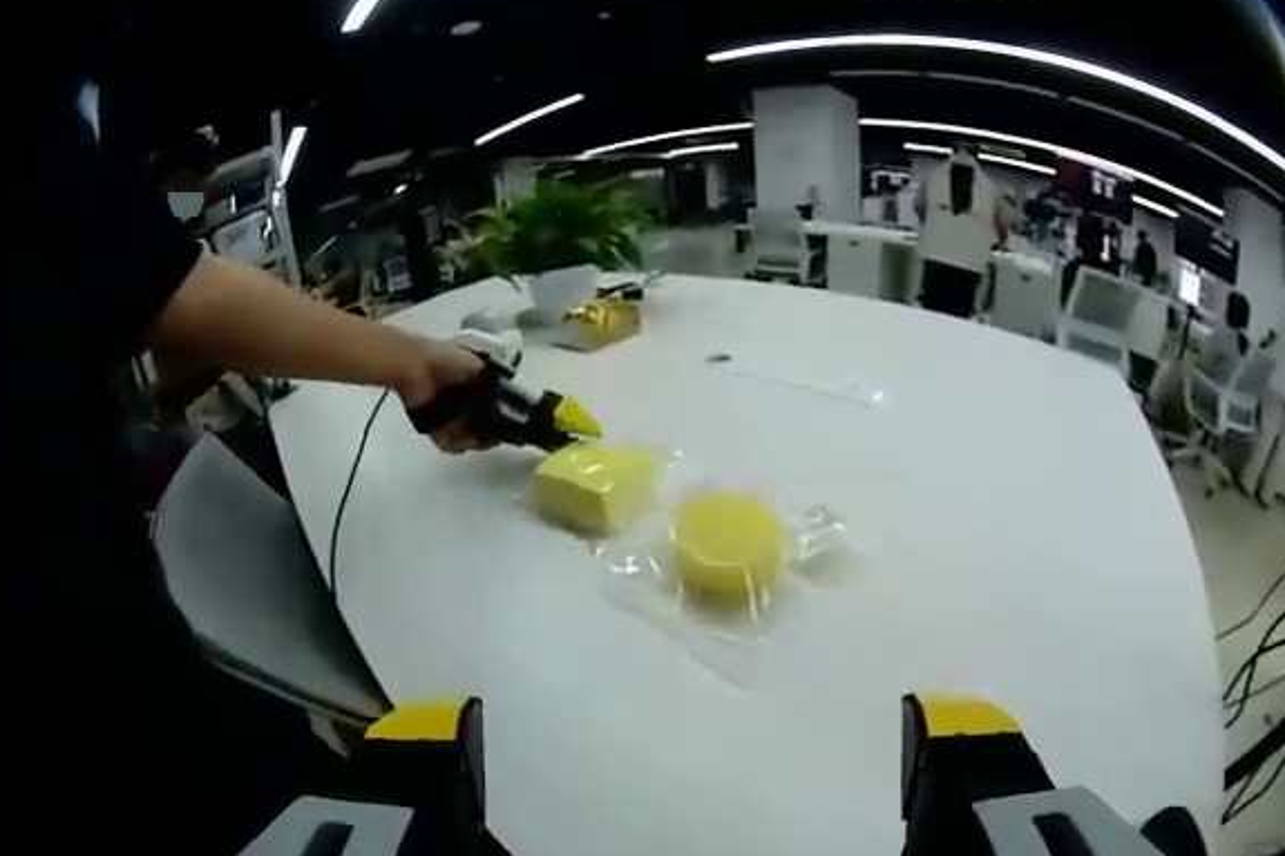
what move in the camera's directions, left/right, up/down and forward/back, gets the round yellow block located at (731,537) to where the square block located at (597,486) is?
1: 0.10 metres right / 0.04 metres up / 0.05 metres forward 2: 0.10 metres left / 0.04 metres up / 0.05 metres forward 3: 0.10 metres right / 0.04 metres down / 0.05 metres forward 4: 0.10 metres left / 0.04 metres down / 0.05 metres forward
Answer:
2
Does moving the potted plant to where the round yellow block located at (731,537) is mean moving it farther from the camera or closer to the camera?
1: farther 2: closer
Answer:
2
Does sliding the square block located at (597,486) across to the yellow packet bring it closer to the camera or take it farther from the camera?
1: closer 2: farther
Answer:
2
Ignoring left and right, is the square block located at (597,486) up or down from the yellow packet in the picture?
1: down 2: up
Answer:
1
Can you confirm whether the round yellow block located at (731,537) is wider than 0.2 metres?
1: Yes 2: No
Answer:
2
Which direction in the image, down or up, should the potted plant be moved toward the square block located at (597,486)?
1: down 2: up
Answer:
1
